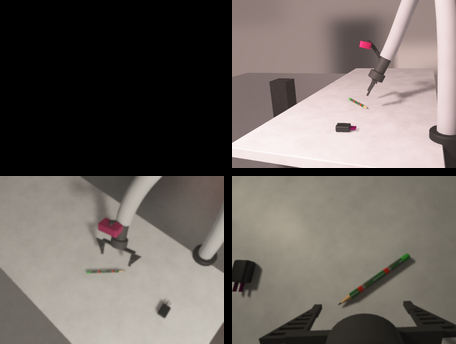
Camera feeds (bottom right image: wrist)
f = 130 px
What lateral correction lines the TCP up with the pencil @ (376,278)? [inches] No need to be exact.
My estimate is 1 in to the right.
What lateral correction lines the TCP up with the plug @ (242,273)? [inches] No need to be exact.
My estimate is 8 in to the left.
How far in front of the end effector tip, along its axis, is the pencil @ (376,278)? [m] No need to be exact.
Estimated 0.05 m.
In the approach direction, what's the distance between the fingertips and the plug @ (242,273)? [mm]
About 76 mm.
